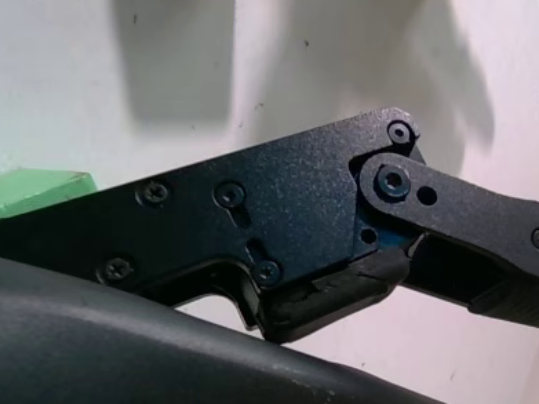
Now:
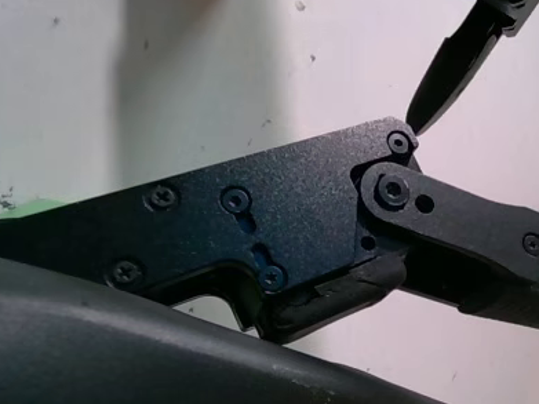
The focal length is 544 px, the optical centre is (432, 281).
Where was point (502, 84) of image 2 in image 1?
[500, 83]
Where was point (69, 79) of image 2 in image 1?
[55, 49]
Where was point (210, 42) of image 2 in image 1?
[201, 21]
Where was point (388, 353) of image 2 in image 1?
[384, 350]
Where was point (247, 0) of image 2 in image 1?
out of view
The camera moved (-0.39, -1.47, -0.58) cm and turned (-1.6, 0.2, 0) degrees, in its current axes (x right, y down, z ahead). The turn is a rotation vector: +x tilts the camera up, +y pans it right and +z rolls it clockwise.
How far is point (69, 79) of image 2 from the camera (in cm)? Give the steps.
In image 1: (55, 49)
Lens distortion: too large to triangulate
Depth by eye ≈ 19.2 cm
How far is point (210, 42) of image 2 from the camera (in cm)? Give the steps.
In image 1: (201, 21)
Lens distortion: small
With the camera's turn undone = (201, 21) rotated by (1.6, -0.2, 0) degrees = (196, 2)
Parallax in y = 2 - 42 = -40 px
Pixels from centre = 2 - 281 = -279 px
Depth = (focal length * move down - pixels from centre * move ahead) / parallax = (544 * (-1.47) - (-279) * (-0.58)) / (-40) = (-799.68 - 161.82) / (-40) = -961.5 / (-40) = 24.0 cm
